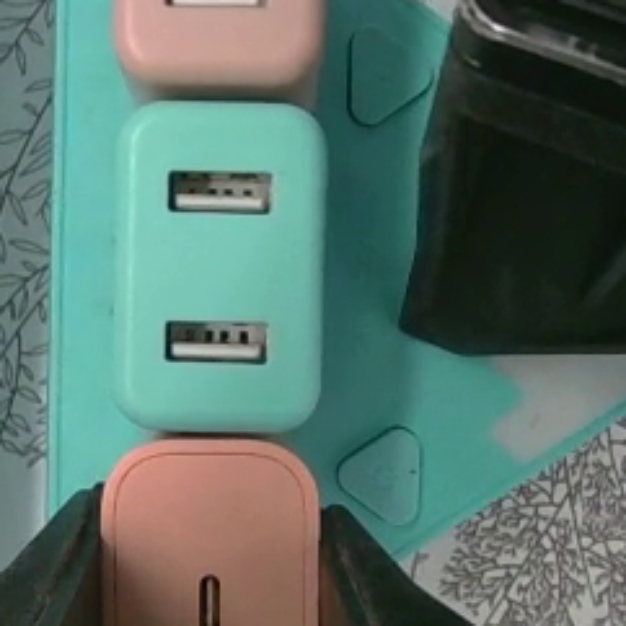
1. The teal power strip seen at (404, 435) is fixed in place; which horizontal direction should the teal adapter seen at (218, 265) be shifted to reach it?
right
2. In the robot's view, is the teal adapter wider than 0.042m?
no
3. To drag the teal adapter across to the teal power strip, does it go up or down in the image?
down
